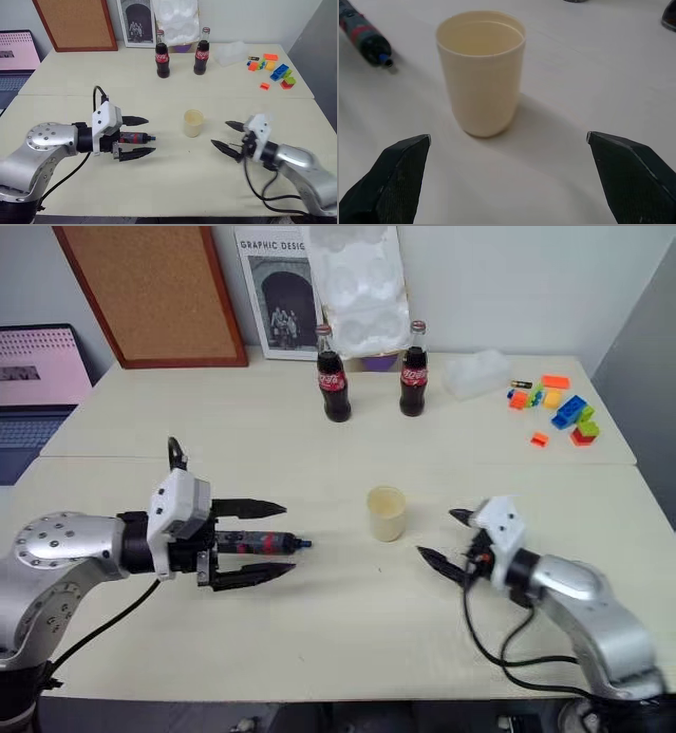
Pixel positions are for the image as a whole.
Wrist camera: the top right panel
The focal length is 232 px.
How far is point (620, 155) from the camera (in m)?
0.08
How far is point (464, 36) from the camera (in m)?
0.18
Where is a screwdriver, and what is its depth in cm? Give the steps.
Pixel: (358, 29)
Opposite edges: (350, 40), (370, 23)
Size in pixels = √((370 − 350)² + (40 − 23)²) = 26 px
Actual size ≈ 3.2 cm
Depth = focal length × actual size ÷ size in pixels = 232 × 3.2 ÷ 26 = 28.6 cm
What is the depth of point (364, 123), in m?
0.21
